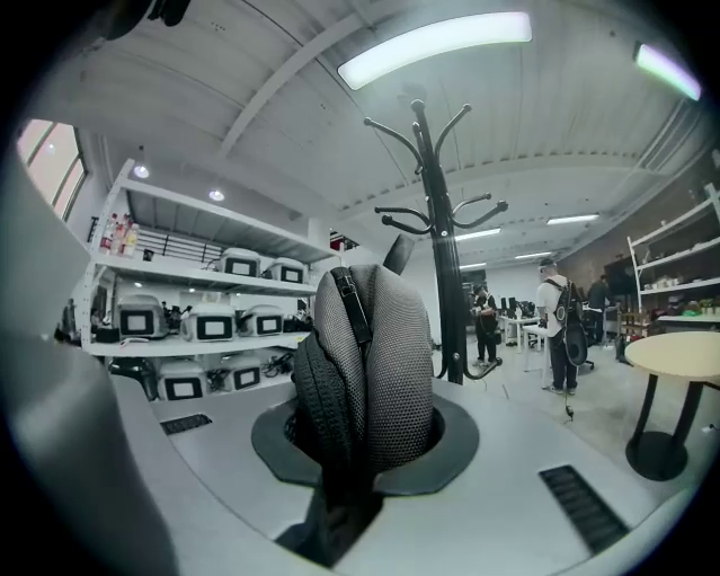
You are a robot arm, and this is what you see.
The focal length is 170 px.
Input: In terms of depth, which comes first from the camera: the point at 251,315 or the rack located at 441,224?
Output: rack located at 441,224
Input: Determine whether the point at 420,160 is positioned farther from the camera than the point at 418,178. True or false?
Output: false
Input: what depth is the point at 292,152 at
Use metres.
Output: 1.50
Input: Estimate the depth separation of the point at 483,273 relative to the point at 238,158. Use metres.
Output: 2.58
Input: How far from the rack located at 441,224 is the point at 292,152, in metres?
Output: 2.00
